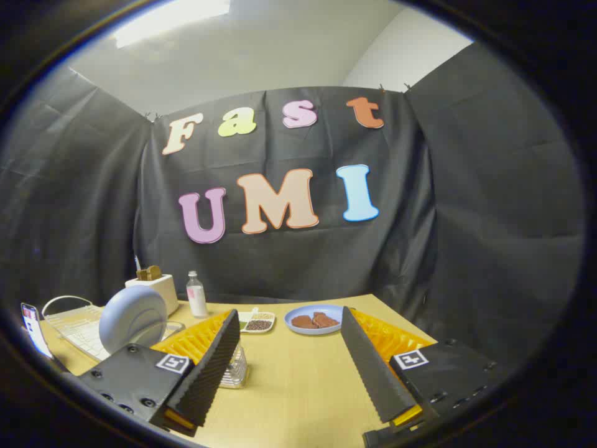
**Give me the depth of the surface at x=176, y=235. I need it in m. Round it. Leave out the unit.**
0.97

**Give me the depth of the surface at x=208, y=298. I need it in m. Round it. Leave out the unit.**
0.96

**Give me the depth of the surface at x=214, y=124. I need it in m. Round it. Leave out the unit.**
1.00

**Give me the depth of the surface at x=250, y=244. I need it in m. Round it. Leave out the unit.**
0.95

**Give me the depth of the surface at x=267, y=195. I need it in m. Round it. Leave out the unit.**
0.96

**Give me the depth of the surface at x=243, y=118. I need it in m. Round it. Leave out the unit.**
0.99

